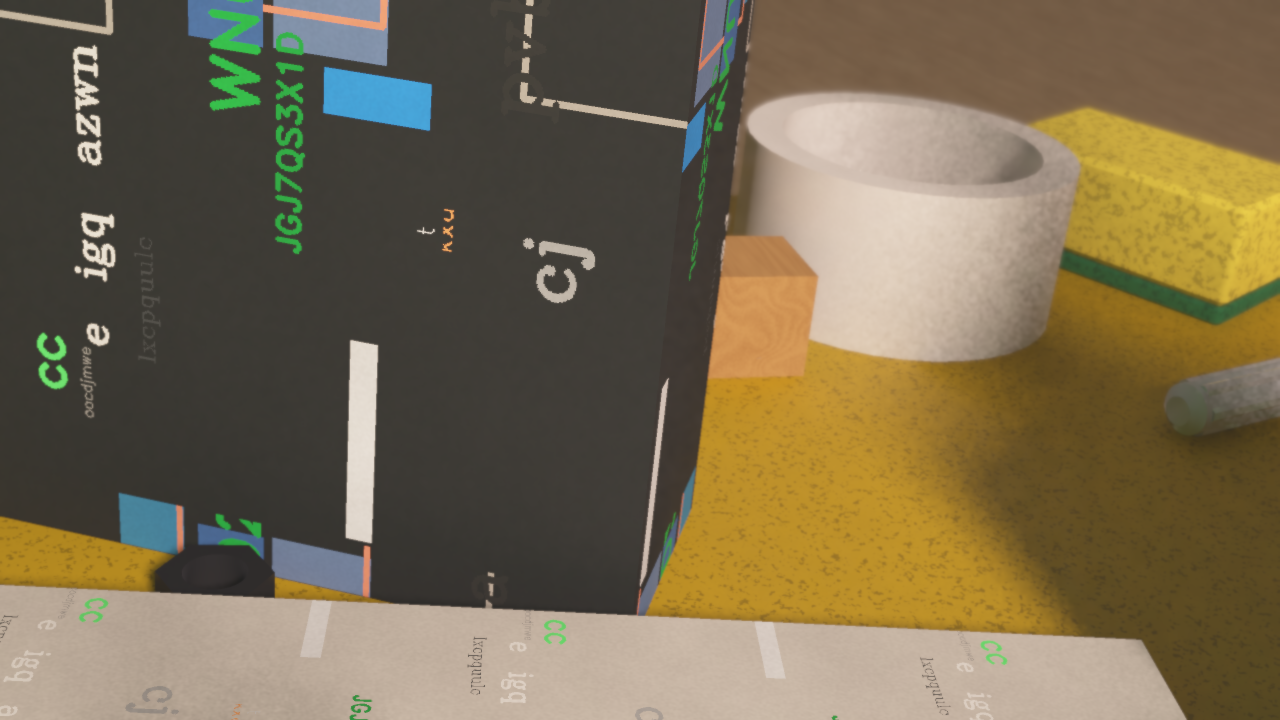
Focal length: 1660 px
The distance from the surface at (520, 290) to the sponge at (1170, 216) is 281 mm.
A string stretched from the block at (762, 309) to the surface at (151, 585) would measure 175 mm.
The range from the camera to the block at (762, 309) is 430 mm.
The distance from the camera to the sponge at (1170, 216) minus the distance to the surface at (303, 26) comes out to 221 mm.
The camera sees the surface at (520, 290) at a depth of 293 mm.
